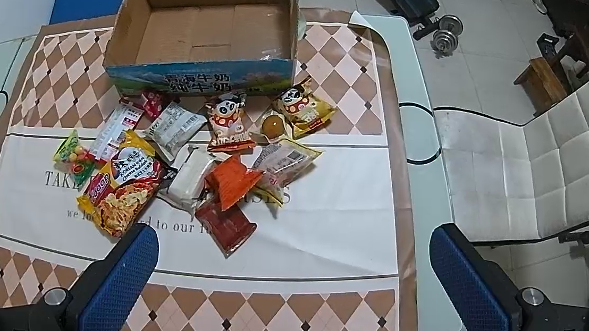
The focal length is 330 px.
Query: Tell me: the open cardboard box or the diamond-patterned cloth, which is nearer the camera?
Result: diamond-patterned cloth
Query: Tell me the distance from the viewpoint to the dark red packet near <230, 226>. In cm, please.
Result: 51.3
Query: What distance is the orange packet near <233, 178> from the camera at? In cm, please.
Result: 50.7
Query: What's the real length of the dark red packet near <230, 226>, longest dimension? In cm, please.
Result: 9.7
Query: How far is it from the dark red packet near <230, 226> over to the yellow noodle pack near <121, 196>? In cm, please.
Result: 19.8
